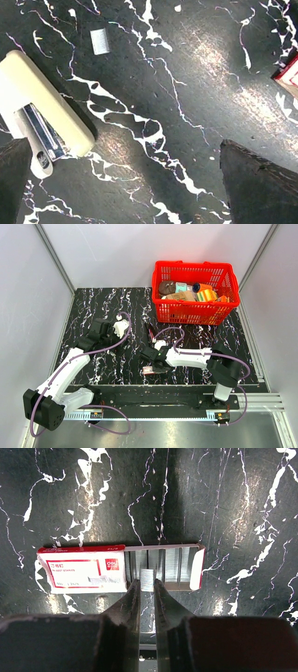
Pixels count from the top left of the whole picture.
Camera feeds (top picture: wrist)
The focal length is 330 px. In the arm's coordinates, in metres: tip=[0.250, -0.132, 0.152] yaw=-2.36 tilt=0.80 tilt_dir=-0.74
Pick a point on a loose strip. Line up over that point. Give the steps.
Loose strip: pixel (99, 40)
Going straight down, the gripper lands at: (133, 115)
Gap right in the picture ≈ -0.030 m
Gap up in the picture ≈ 0.065 m
Picture right, in the arm's axes = (cos(yaw), sin(yaw)) = (cos(-2.36), sin(-2.36)) = (-0.710, -0.704)
Picture up, in the arm's axes = (-sin(yaw), cos(yaw)) = (0.704, -0.710)
Move = gap right × picture right + gap up × picture up = -0.030 × (-0.710, -0.704) + 0.065 × (0.704, -0.710) = (0.067, -0.025) m
Goal = tip + move = (0.250, -0.132) + (0.067, -0.025) = (0.317, -0.157) m
Length of the move = √(0.067² + (-0.025)²) = 0.072 m
Already lined up (within 0.02 m)? 0.072 ≥ 0.02, so no
